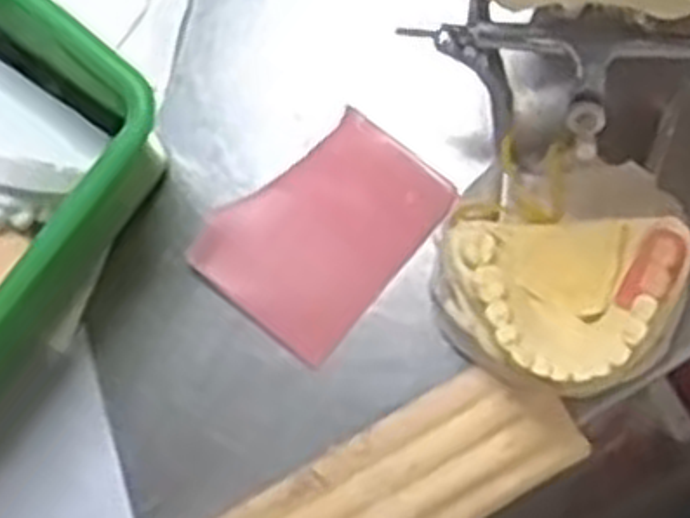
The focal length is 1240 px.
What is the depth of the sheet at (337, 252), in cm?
40.6
